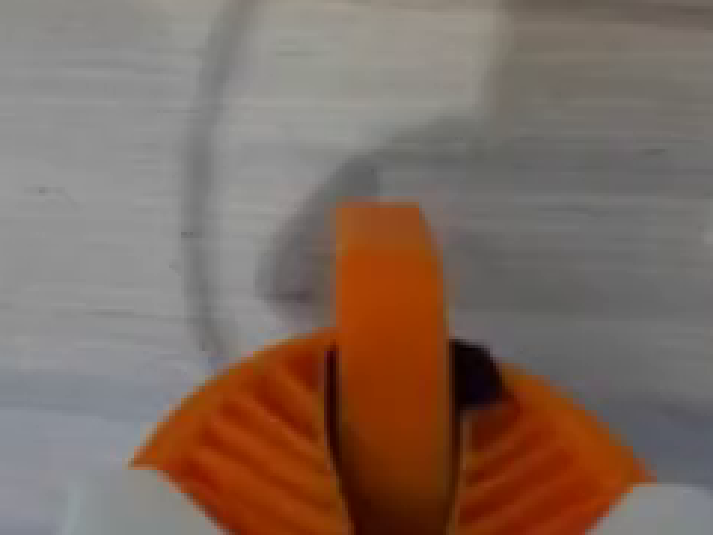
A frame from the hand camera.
Is the surface at (x=438, y=465) nearer the camera than the surface at (x=60, y=185) is? Write 1 for yes and 0 for no. 1
How much is the distance from the surface at (x=60, y=185) to the surface at (x=438, y=135)? ~97 mm
depth of the surface at (x=188, y=334) ~287 mm
Between the surface at (x=233, y=266) and the surface at (x=438, y=465), how far is it? ~119 mm
